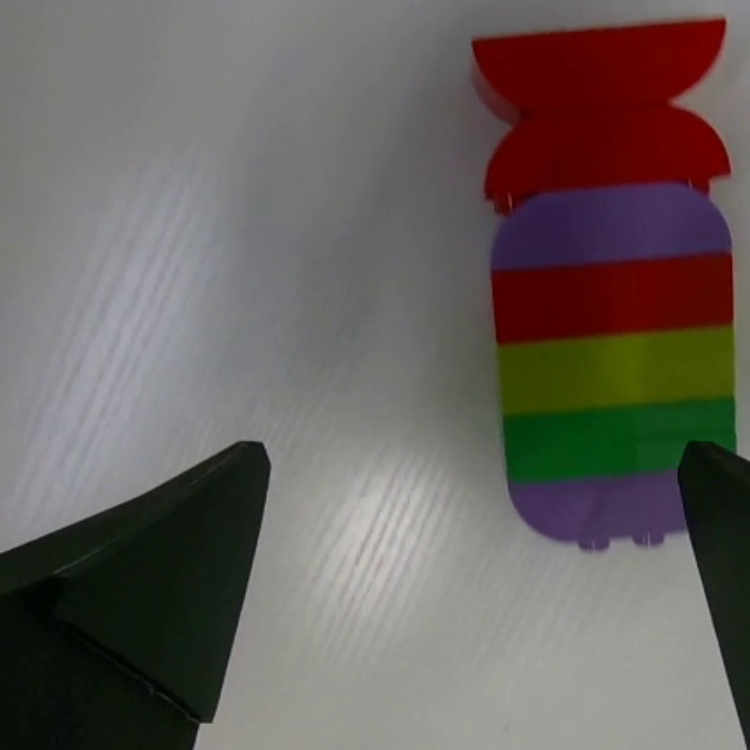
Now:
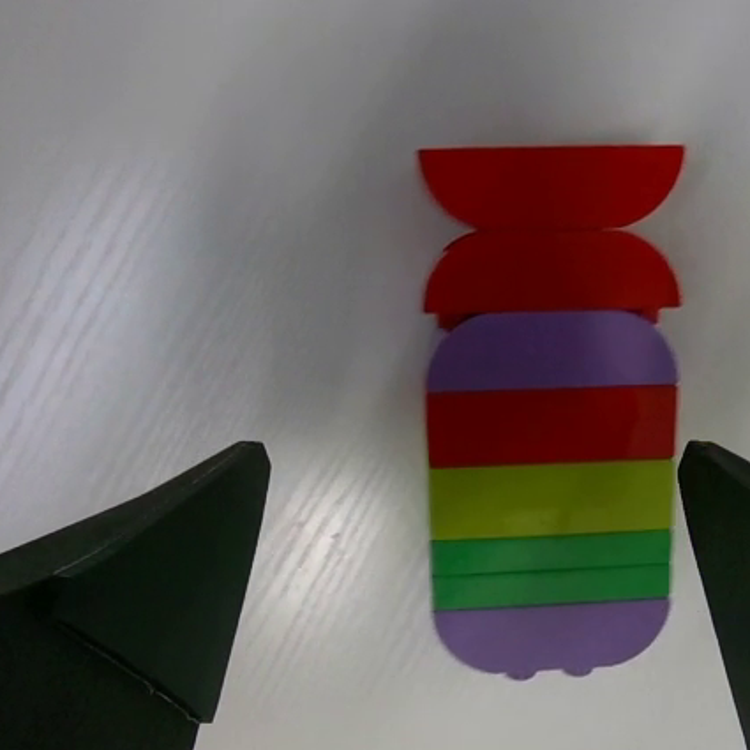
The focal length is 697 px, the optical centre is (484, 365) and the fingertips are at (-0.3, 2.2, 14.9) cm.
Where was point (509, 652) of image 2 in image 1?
[581, 521]
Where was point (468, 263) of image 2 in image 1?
[524, 145]
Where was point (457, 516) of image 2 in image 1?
[527, 390]
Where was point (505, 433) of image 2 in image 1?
[568, 307]
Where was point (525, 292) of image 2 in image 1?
[579, 169]
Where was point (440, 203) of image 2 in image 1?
[495, 90]
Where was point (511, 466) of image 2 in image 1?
[575, 339]
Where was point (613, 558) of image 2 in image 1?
[679, 426]
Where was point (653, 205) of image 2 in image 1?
[699, 76]
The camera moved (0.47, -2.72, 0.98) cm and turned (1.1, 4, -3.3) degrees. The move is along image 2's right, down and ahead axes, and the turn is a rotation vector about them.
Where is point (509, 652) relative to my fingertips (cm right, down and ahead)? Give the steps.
Match in image 1: (581, 521)
Lens distortion: small
Without the rotation = (581, 521) rotated by (-1.1, -4, 3.3) degrees = (523, 538)
Shift in y = 538 - 652 = -114 px
Pixels from centre = 538 - 365 = 173 px
Depth = (focal length * move down - pixels from centre * move ahead) / shift = (697 * (-2.72) - 173 * 0.98) / (-114) = (-1895.84 - 169.54) / (-114) = -2065.38 / (-114) = 18.1 cm
Right of the camera = (x - centre x) * depth / focal length = (509 - 484) * 18.1 / 697 = 0.6 cm
Down from the camera = (y - centre y) * depth / focal length = (652 - 365) * 18.1 / 697 = 7.5 cm
Offset = (right, down, depth) - fingertips = (0.6, 7.5, 18.1) - (-0.3, 2.2, 14.9) = (0.9, 5.3, 3.2) cm
If I closed now, would that point be between the fingertips? no
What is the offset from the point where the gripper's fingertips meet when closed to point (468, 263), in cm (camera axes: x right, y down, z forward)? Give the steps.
Match in image 1: (524, 145)
Lens distortion: small
Without the rotation = (524, 145) rotated by (-1.1, -4, 3.3) degrees = (487, 161)
Shift in y = 161 - 263 = -102 px
Pixels from centre = 161 - 365 = -204 px
Depth = (focal length * move down - pixels from centre * move ahead) / shift = (697 * (-2.72) - (-204) * 0.98) / (-102) = (-1895.84 - (-199.92)) / (-102) = -1695.92 / (-102) = 16.6 cm
Right of the camera = (x - centre x) * depth / focal length = (468 - 484) * 16.6 / 697 = -0.4 cm
Down from the camera = (y - centre y) * depth / focal length = (263 - 365) * 16.6 / 697 = -2.4 cm
Offset = (right, down, depth) - fingertips = (-0.4, -2.4, 16.6) - (-0.3, 2.2, 14.9) = (-0.1, -4.6, 1.7) cm
If I closed now, would that point be between the fingertips? no
